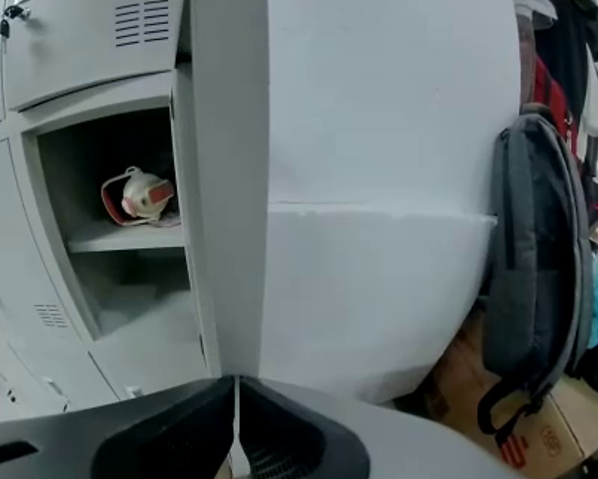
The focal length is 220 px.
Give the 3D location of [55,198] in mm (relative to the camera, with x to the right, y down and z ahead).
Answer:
(-414, -92, 250)

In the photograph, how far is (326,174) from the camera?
27.3cm

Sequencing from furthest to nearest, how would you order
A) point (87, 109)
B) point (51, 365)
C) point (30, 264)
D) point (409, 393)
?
point (409, 393)
point (51, 365)
point (30, 264)
point (87, 109)

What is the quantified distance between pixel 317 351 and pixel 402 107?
1.247ft

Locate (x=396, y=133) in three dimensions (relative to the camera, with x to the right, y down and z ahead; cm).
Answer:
(12.5, -13.2, 27.7)

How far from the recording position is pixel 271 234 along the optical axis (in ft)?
0.84

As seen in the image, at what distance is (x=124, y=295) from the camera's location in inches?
16.88

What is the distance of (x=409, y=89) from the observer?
260 millimetres

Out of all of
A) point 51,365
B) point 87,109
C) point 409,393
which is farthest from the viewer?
point 409,393

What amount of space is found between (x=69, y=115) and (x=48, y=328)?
1.463 feet

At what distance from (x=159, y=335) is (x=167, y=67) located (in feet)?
1.49

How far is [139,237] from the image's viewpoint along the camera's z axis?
0.32 metres

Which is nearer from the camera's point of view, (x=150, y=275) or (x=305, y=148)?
(x=305, y=148)

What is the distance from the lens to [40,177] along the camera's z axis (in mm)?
203

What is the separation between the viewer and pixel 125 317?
37.7cm

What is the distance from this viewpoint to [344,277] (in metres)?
0.31

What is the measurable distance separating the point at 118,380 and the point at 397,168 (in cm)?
72.4

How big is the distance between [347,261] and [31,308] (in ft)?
2.01

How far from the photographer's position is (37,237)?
0.700 ft

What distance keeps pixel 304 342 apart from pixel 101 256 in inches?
19.06

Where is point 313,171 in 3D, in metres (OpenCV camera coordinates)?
(0.018, -0.079, 0.268)

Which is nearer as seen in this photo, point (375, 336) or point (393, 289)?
point (393, 289)

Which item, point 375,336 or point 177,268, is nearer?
point 375,336
